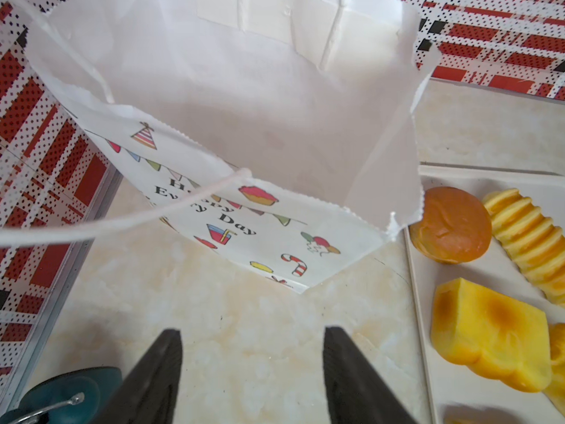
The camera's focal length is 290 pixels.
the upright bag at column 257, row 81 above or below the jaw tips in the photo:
Above.
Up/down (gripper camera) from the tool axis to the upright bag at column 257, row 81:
Up.
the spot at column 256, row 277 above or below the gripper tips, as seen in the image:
Above.
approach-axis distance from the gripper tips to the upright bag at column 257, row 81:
22.4cm.
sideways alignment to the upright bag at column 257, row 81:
0.7cm to the right.
